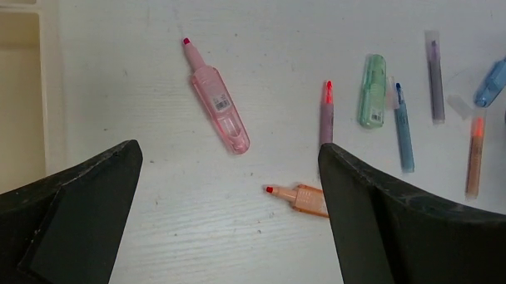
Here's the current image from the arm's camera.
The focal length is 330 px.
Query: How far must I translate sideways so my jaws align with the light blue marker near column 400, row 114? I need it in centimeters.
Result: right by 19.3
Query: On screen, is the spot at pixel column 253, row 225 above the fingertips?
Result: no
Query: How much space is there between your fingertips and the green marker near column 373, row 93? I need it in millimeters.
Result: 267
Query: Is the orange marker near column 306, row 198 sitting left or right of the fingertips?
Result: right
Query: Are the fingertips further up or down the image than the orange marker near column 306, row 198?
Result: up
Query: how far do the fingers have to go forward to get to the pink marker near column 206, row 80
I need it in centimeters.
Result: 13.0
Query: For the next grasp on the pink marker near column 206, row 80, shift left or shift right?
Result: left
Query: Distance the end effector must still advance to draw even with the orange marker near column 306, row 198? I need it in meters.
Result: 0.056
